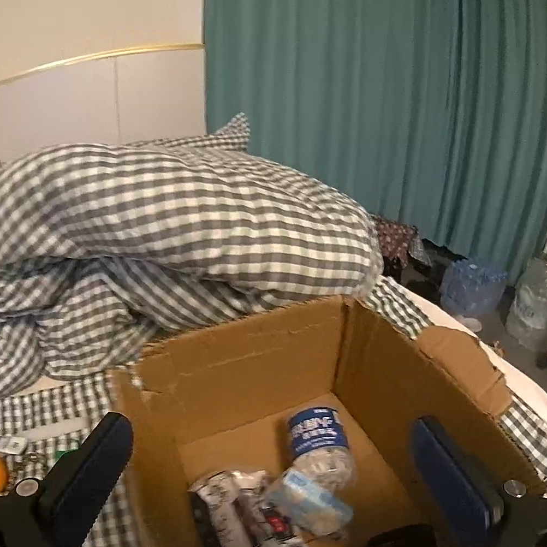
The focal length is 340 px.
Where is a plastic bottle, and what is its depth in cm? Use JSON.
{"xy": [319, 438], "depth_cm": 30.6}
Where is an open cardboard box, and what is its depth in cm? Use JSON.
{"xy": [260, 362], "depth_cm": 34.7}
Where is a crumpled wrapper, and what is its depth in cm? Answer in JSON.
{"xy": [252, 520], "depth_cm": 24.9}
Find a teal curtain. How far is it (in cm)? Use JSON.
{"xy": [392, 100], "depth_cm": 148.0}
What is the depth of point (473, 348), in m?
0.251
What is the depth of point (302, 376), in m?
0.386
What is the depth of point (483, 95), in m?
1.399
